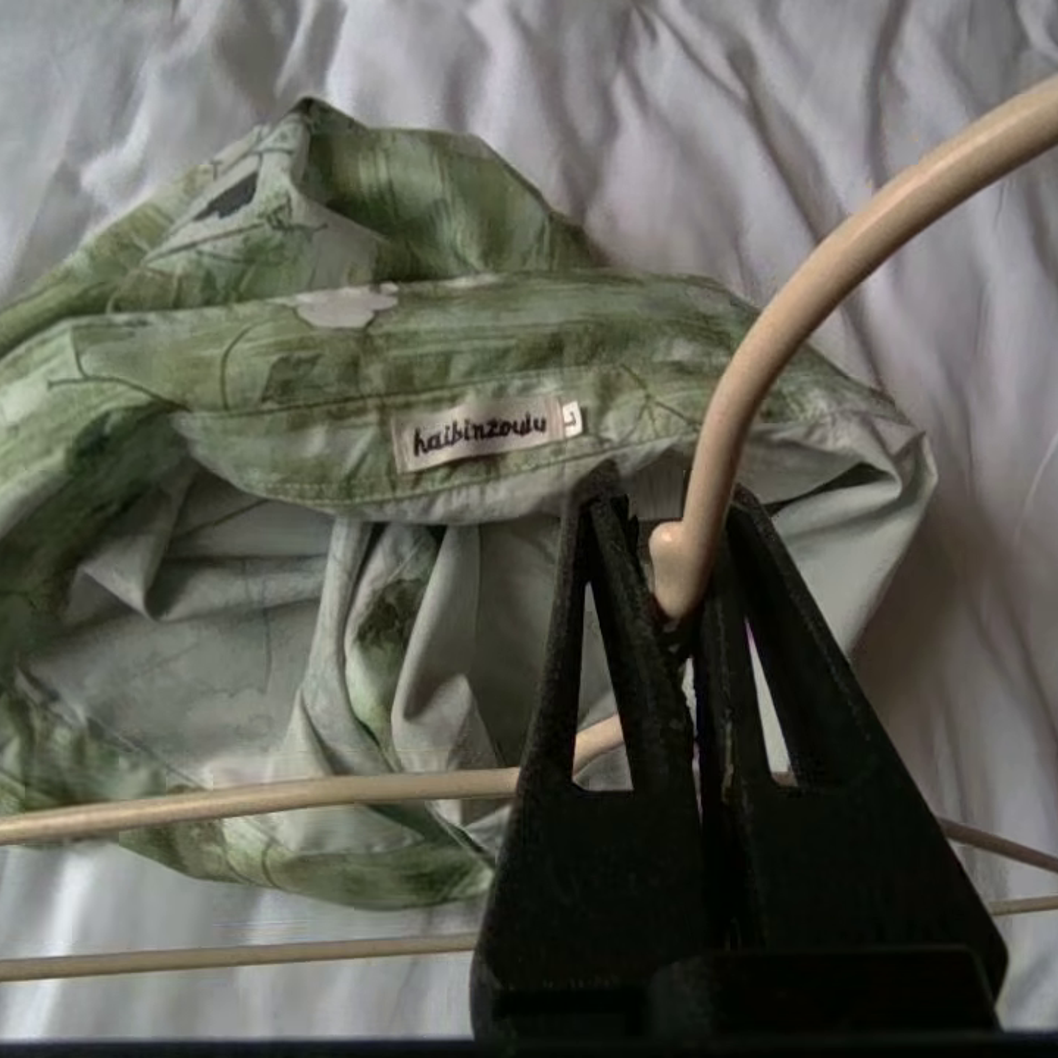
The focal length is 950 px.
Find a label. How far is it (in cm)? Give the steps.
Position in the image: (488, 428)
Endpoints: (394, 447), (579, 407)
Span in the image = sqrt((579 - 394)^2 + (447 - 407)^2) = 189 px
True span ≈ 5.8 cm
Depth = focal length * true span / span in the image = 950 * 5.8 / 189 = 29.2 cm
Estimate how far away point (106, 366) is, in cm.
26.9
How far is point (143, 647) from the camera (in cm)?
29.8
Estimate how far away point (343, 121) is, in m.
0.312
